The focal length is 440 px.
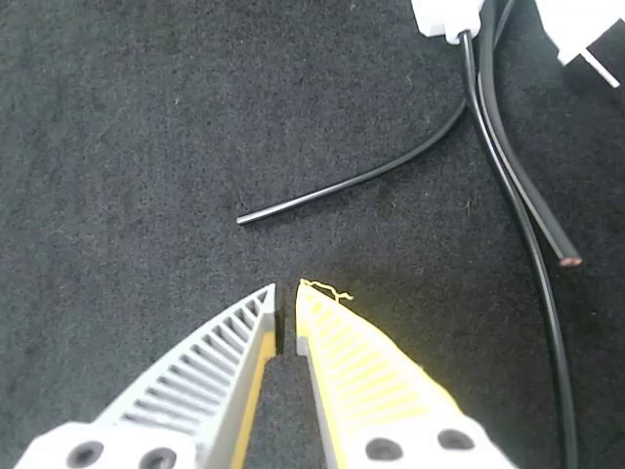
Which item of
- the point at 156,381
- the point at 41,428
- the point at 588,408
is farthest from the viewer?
the point at 41,428

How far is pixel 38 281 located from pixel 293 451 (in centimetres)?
10.8

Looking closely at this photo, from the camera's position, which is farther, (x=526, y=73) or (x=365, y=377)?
(x=526, y=73)

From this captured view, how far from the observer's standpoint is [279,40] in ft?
0.536

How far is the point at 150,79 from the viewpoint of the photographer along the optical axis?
0.169m

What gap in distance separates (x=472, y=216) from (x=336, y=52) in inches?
2.92

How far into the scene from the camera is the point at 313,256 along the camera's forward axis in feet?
0.484

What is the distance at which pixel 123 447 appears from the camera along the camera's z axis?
0.227 ft

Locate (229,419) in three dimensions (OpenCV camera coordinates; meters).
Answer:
(-0.014, 0.036, 0.083)

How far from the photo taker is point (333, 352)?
0.102m

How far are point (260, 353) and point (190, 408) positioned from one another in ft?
0.086

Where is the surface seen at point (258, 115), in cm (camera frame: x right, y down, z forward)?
(-1.6, -4.0, 15.9)

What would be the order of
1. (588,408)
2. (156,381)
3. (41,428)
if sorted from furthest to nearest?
1. (41,428)
2. (588,408)
3. (156,381)

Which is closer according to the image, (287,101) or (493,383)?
(493,383)

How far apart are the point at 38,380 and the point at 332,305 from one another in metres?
0.112

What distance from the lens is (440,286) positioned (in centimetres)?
14.0

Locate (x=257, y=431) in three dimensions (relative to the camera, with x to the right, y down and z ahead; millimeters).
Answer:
(-14, 64, 141)

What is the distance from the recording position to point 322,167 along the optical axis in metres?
0.152

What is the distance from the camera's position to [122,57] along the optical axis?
173mm

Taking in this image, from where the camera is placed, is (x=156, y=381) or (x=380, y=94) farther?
(x=380, y=94)

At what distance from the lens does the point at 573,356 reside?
13.0 cm

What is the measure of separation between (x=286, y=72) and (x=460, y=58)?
6.0 cm

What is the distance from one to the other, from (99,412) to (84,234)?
0.062 m
